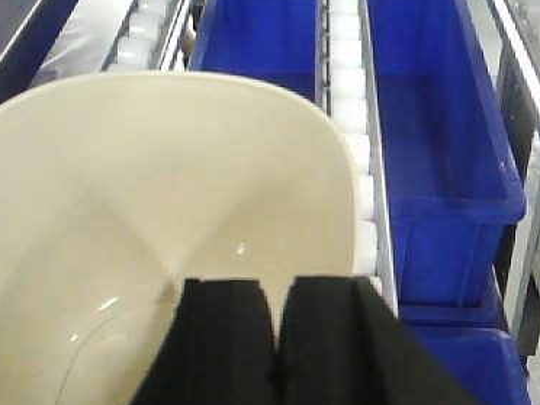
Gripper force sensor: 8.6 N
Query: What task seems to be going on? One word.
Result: Picking
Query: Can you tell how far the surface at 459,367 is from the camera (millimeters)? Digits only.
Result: 782
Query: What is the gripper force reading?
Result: 8.6 N
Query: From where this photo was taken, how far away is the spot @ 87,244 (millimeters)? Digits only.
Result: 281
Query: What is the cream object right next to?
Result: The cream object is right next to the black gripper fingers.
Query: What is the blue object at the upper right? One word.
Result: Bin
